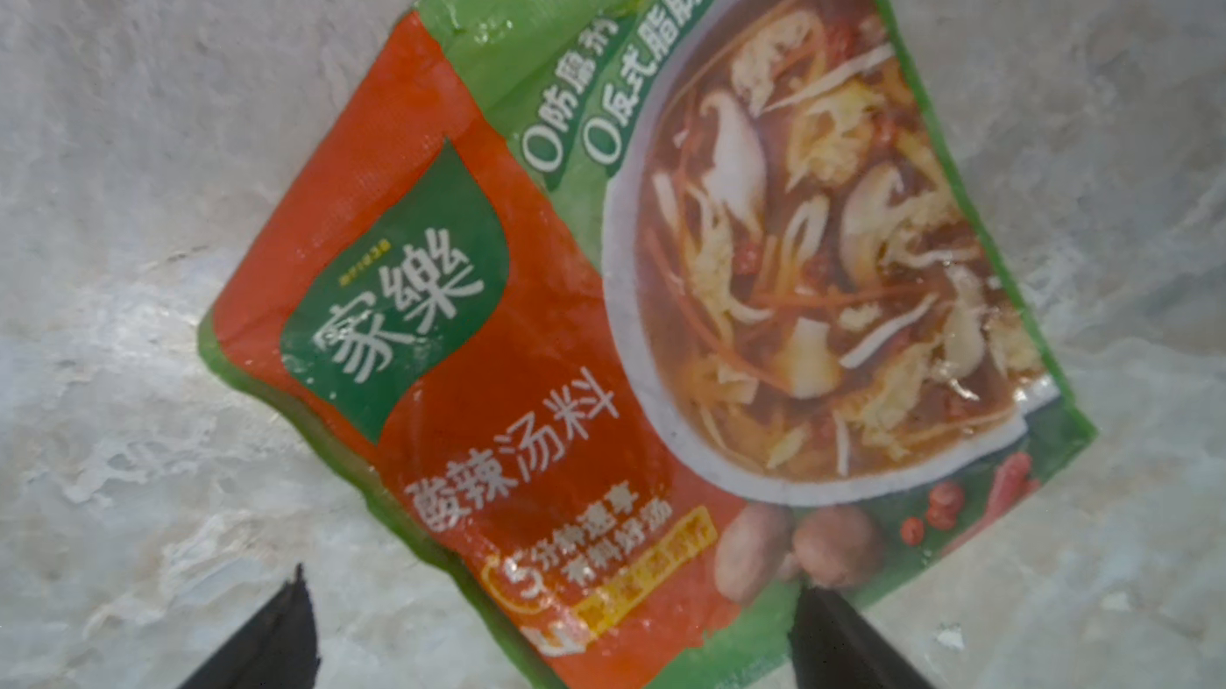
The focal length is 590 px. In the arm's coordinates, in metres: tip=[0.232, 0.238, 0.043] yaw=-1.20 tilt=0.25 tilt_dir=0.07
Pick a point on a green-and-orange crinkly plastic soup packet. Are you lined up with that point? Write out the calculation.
Green-and-orange crinkly plastic soup packet: pixel (622, 301)
Spot straight below the gripper: (543, 551)
Gap right in the image ≈ 0.013 m
Gap up in the image ≈ 0.045 m
Image right, in the arm's axes = (cos(yaw), sin(yaw)) = (cos(-1.20), sin(-1.20)) = (0.362, -0.932)
Image up, in the arm's axes = (-sin(yaw), cos(yaw)) = (0.932, 0.362)
Move = gap right · image right + gap up · image up = 0.013 · (0.362, -0.932) + 0.045 · (0.932, 0.362) = (0.047, 0.004) m
Goal = tip + move = (0.232, 0.238) + (0.047, 0.004) = (0.279, 0.242) m
Distance to move = √(0.047² + 0.004²) = 0.047 m
Lined up (within 0.02 m)? 0.047 ≥ 0.02, so no
